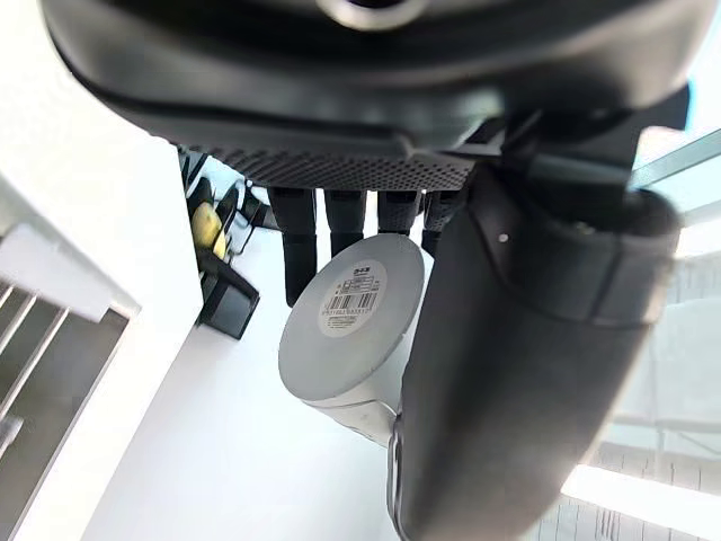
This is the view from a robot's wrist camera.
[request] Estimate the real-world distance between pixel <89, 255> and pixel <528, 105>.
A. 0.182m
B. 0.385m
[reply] B
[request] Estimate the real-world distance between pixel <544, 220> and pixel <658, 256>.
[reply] 0.015m
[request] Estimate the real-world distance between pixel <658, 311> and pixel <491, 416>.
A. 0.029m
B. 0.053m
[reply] A
